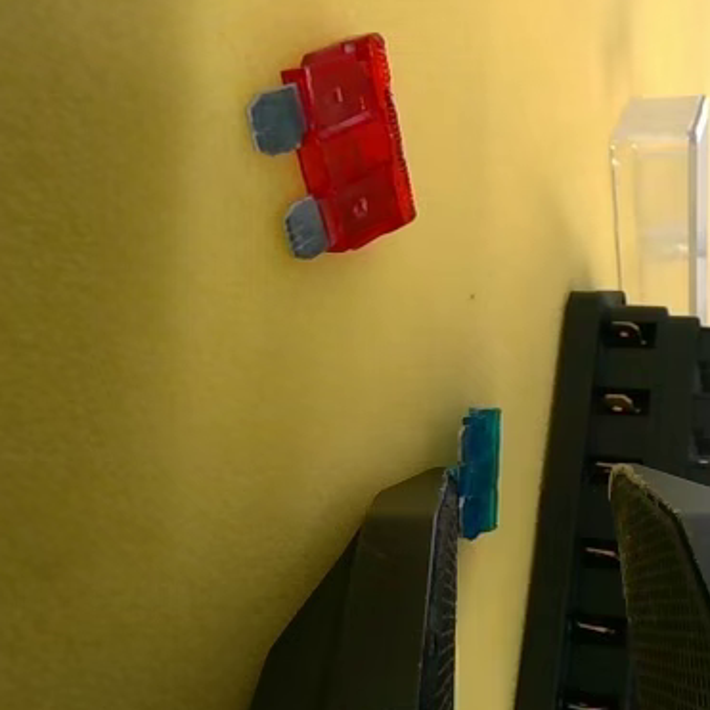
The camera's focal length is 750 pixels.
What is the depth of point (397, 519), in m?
0.082
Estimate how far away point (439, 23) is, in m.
0.097
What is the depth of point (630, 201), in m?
0.197
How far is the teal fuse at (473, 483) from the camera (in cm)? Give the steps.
Real size: about 1.9 cm
Opposite edges: (471, 539), (477, 409)
Size in the image = sqrt((477 - 471)^2 + (539 - 409)^2) = 130 px
Depth = focal length * real size / size in the image = 750 * 1.9 / 130 = 11.0 cm
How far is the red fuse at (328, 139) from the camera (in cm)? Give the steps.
Real size: about 1.9 cm
Opposite edges: (311, 51), (350, 248)
Size in the image = sqrt((350 - 311)^2 + (248 - 51)^2) = 201 px
Depth = focal length * real size / size in the image = 750 * 1.9 / 201 = 7.1 cm
